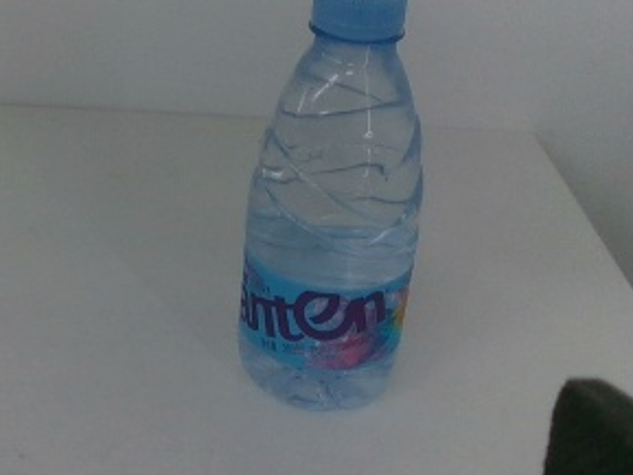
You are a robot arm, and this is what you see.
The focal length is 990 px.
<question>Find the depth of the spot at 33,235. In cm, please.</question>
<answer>49.3 cm</answer>
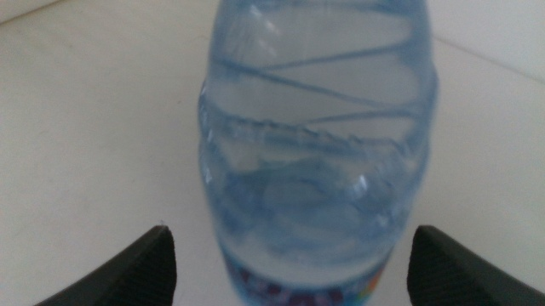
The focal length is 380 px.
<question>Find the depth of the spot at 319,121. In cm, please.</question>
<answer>26.2 cm</answer>
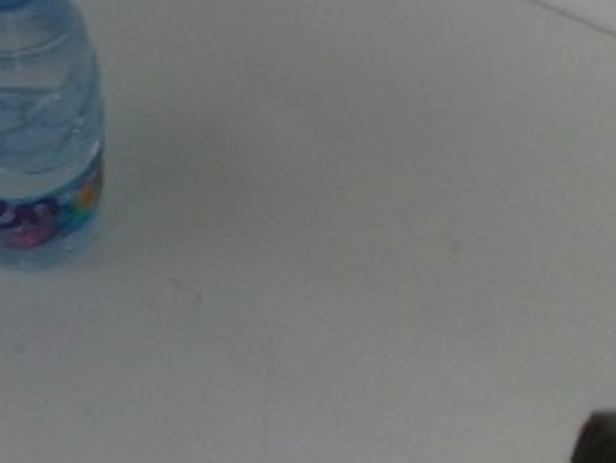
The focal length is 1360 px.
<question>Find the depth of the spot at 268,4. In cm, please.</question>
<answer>64.3 cm</answer>
